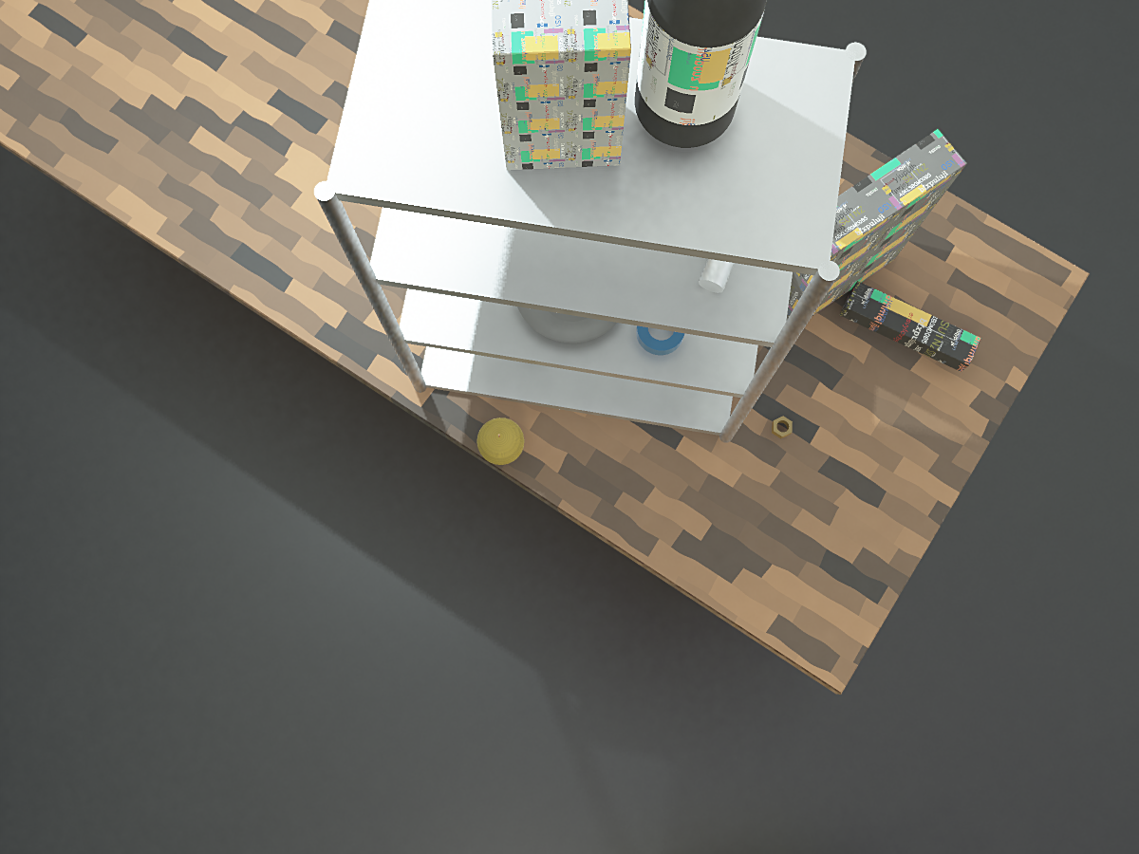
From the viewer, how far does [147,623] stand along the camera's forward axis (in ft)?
6.98

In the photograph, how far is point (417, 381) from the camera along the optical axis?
152.0cm

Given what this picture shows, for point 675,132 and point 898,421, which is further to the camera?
point 898,421

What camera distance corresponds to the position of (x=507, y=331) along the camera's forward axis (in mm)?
1361

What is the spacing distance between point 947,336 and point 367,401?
3.751 feet

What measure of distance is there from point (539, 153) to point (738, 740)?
1.44 m

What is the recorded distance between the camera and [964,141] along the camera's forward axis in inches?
92.68

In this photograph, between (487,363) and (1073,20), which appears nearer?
(487,363)

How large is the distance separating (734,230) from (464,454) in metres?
1.32

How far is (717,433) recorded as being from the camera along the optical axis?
5.082ft

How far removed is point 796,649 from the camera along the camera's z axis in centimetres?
149.3

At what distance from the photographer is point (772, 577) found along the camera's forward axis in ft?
4.97

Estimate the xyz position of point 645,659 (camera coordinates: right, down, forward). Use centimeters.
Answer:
(14.4, 43.8, 211.2)

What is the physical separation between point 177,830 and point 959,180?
1987mm

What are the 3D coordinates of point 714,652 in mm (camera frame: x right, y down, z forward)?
(272, 424, 2116)

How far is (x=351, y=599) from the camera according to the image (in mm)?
2138
